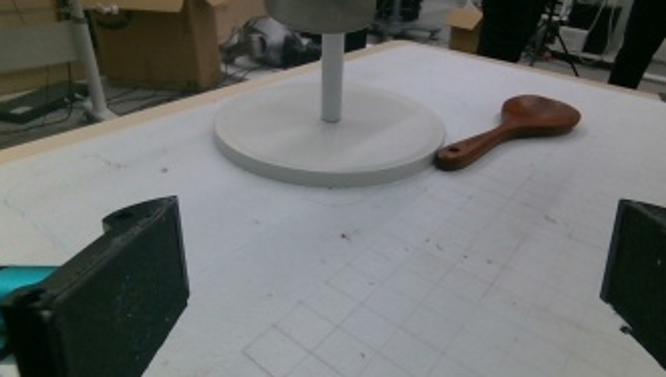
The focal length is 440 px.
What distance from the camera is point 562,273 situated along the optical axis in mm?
250

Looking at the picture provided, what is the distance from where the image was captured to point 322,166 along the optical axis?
0.33 m

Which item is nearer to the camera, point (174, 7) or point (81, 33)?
point (81, 33)

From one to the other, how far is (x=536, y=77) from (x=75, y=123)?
6.205 ft

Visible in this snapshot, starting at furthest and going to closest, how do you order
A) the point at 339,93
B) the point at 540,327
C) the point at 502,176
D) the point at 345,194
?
the point at 339,93, the point at 502,176, the point at 345,194, the point at 540,327

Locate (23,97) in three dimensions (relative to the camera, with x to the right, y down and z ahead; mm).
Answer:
(-1400, -410, 2022)

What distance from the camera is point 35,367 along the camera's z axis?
56mm

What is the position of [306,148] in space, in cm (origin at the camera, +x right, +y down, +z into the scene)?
(-2.0, -3.2, 35.1)

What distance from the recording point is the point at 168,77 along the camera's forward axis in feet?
7.36

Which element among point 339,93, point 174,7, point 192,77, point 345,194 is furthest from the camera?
point 192,77

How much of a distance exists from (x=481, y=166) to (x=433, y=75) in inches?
10.09

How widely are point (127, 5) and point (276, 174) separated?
2.04 m

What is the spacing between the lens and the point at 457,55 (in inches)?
26.69

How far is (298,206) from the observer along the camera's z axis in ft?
0.98

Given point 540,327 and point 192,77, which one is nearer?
point 540,327

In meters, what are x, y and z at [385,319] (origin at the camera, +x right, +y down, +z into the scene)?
(0.026, 0.065, 0.217)

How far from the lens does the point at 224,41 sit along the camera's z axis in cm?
266.1

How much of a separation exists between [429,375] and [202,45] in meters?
2.25

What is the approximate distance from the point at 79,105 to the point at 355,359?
2.22m

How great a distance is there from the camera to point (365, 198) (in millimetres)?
313

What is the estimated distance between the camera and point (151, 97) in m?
2.19

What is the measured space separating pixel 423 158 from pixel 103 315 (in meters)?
0.30
